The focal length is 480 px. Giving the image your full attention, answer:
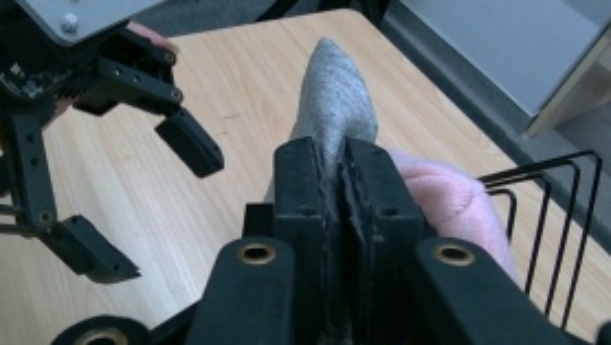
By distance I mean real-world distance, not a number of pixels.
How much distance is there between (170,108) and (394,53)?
471 mm

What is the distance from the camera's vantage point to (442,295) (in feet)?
0.20

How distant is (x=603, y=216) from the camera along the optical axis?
1.40m

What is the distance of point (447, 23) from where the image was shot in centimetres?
166.0

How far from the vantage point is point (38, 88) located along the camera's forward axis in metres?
0.19

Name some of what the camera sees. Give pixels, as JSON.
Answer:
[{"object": "grey felt cloth", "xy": [330, 91]}, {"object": "black wire rack", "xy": [550, 203]}]

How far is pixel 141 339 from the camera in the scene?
56 millimetres

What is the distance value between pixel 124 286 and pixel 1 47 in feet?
0.78

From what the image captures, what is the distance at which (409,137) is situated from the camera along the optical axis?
0.56 m

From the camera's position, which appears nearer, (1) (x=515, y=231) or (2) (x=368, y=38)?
(1) (x=515, y=231)

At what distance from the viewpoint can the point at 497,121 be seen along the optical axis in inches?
61.75

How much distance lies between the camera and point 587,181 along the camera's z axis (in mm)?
1477

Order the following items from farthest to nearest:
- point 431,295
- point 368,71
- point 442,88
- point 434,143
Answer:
point 442,88
point 368,71
point 434,143
point 431,295

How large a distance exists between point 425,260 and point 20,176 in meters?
0.17

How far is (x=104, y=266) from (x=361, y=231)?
164 mm

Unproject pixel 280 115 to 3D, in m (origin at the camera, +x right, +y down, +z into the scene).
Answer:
(-0.029, -0.064, 0.531)

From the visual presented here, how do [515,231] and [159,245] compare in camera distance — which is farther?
[515,231]

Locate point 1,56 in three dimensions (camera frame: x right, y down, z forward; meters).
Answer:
(-0.119, -0.045, 0.179)
